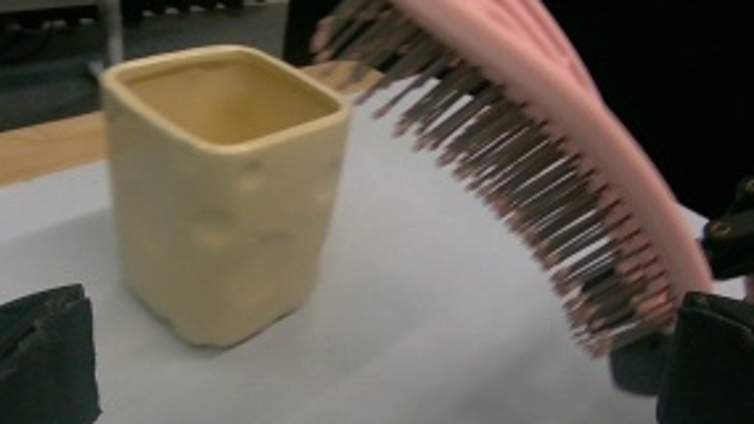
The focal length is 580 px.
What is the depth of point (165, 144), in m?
0.207
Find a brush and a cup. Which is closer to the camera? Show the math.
Brush: at (453, 30), depth ≈ 10.2 cm
Cup: at (226, 123), depth ≈ 28.9 cm
Comparison: 10.2 < 28.9
Answer: brush
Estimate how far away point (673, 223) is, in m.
0.120
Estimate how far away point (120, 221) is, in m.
0.261
